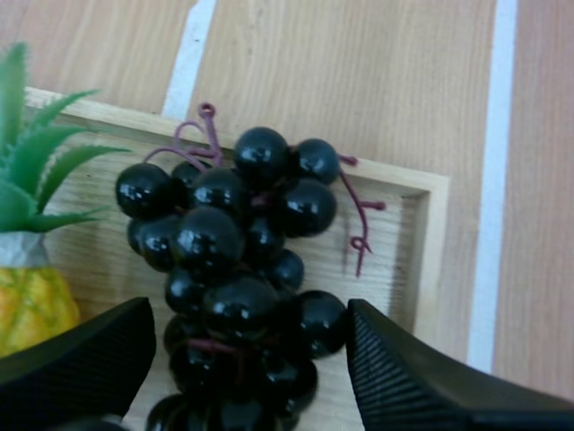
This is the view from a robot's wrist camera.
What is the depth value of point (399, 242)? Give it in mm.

159

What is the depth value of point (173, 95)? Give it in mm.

172

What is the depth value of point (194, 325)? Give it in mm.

107

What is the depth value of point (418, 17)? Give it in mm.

186

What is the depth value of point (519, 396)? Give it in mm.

55

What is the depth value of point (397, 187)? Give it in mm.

151

